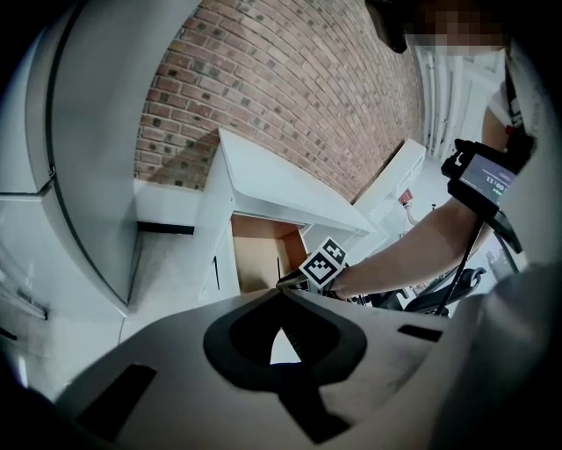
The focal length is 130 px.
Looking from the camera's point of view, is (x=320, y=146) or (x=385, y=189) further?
(x=385, y=189)

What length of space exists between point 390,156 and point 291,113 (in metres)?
1.63

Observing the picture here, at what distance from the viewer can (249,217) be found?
1.195 ft

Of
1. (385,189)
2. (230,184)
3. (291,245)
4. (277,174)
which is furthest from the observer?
(385,189)

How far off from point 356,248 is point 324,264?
171.6 centimetres

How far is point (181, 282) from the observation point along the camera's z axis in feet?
2.22

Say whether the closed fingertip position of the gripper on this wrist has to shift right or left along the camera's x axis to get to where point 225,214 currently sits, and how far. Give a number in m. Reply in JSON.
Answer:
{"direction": "left", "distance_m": 0.143}

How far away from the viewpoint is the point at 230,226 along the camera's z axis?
1.107 feet

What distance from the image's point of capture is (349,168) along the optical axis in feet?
4.03

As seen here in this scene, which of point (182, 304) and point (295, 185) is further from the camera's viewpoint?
point (182, 304)

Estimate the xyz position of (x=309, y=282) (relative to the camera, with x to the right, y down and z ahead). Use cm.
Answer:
(6.4, 12.4, 27.4)

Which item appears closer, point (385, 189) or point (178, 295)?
point (178, 295)

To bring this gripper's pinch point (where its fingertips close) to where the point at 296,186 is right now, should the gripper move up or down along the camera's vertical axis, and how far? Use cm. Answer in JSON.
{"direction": "up", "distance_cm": 17.5}

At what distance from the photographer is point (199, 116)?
470 millimetres

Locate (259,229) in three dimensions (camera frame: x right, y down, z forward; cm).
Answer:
(-7.0, 1.4, 44.7)

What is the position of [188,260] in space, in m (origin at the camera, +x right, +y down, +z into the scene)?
(-0.618, 0.235, 0.780)

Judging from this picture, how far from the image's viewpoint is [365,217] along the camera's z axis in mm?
1604

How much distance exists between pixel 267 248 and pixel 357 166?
137.7cm

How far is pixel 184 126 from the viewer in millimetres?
468

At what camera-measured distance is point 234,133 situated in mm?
607

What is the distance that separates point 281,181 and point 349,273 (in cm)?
28.2

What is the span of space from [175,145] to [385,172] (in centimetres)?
211.1

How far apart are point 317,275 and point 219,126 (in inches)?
30.48

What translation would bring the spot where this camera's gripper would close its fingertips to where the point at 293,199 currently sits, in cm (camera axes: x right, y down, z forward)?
(2.2, -11.1, 18.0)

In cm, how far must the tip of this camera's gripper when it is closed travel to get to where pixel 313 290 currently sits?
18.8

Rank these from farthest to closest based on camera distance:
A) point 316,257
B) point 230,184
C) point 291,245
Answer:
point 291,245
point 230,184
point 316,257

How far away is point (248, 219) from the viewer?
371mm
